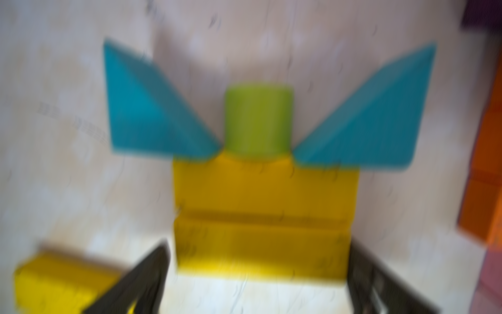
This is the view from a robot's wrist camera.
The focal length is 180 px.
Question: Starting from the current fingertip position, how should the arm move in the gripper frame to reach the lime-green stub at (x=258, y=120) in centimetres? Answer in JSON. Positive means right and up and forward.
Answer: {"right_cm": 0, "up_cm": 6, "forward_cm": 2}

